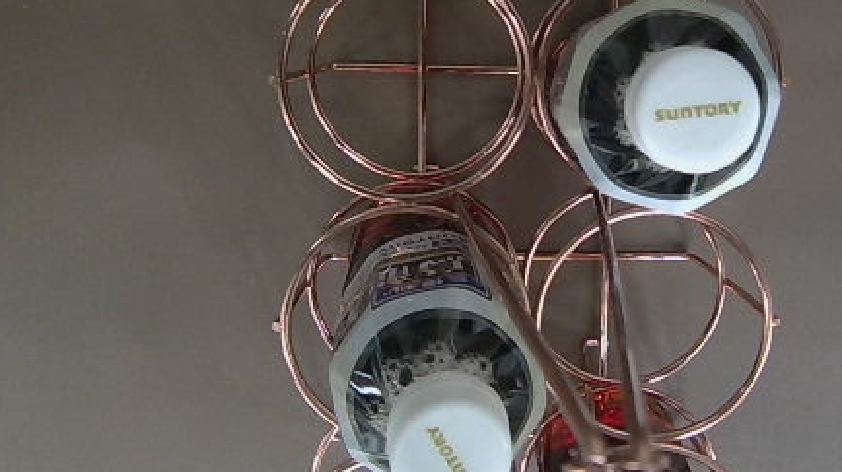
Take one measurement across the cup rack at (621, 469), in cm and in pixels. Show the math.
True span ≈ 22.5 cm
Opposite edges: (294, 277), (765, 280)
Span in the image = √((765 − 294)² + (280 − 277)²) = 471 px
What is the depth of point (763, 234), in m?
0.440
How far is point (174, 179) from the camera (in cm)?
41.6
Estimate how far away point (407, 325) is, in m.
0.249
